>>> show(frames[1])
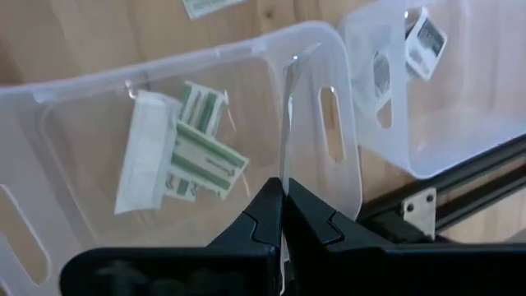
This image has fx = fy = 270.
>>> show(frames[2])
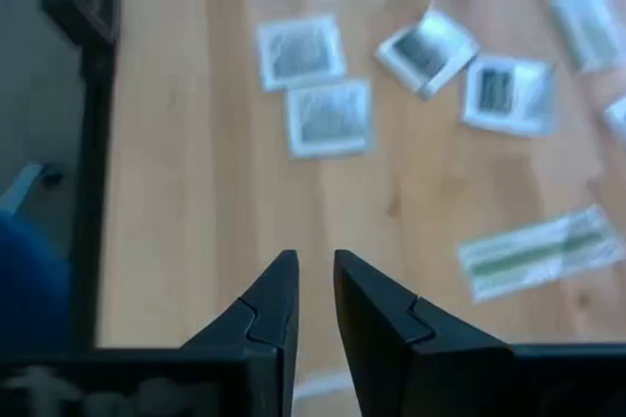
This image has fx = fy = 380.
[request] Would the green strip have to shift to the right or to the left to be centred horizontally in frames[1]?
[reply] Right
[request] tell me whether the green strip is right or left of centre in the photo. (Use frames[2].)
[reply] Right
